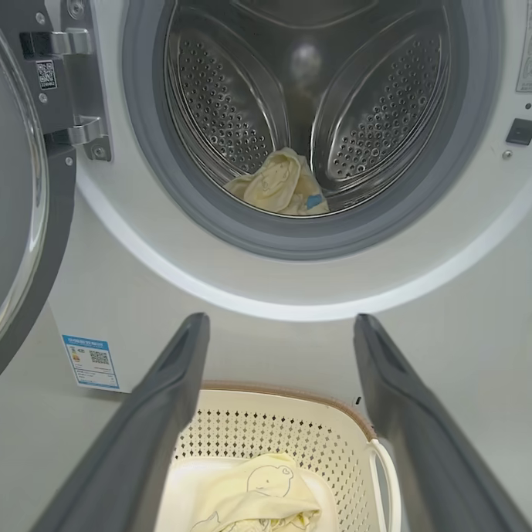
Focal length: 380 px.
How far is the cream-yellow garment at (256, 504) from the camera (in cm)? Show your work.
Physical span ~ 14.0 cm
Opposite edges: (197, 504), (318, 504)
Span in pixels = 318 - 197 = 121 px
Depth = focal length * physical span / span in pixels = 380 * 14.0 / 121 = 44.0 cm
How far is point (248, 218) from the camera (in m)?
0.41
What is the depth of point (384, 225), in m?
0.38
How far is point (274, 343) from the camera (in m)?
0.47
